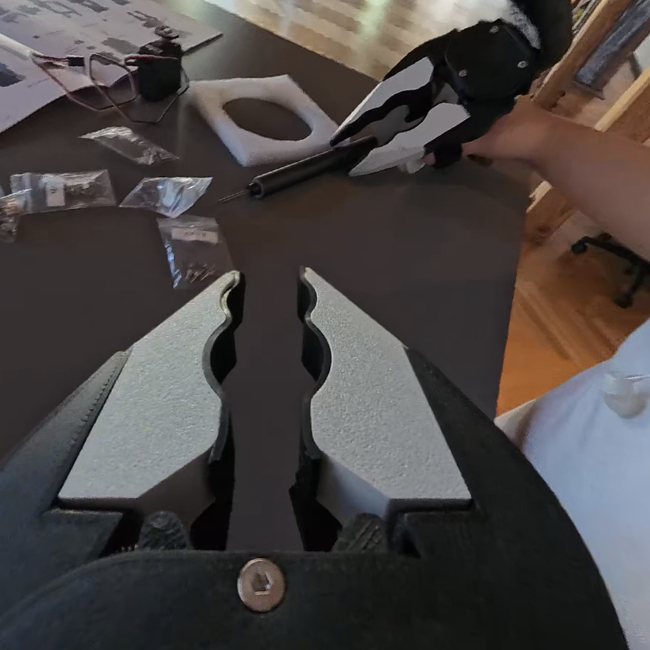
Could you estimate how far the spot at column 524, row 121 is from the camera?
38.5 centimeters.

Let me know the depth of the spot at column 639, row 341.
28.8 centimeters.

Estimate how far from the lens the spot at column 473, row 31 is.
33.3 centimeters.

Quick one: depth of the spot at column 242, row 347?
22.4 centimeters.

What's the depth to the spot at column 204, row 494?
7.1 centimeters.

Is the spot at column 561, row 40 at less than 25 centimeters from the camera?
No.

How far from the camera would you say the spot at column 598, row 466 is?
25.0 centimeters.

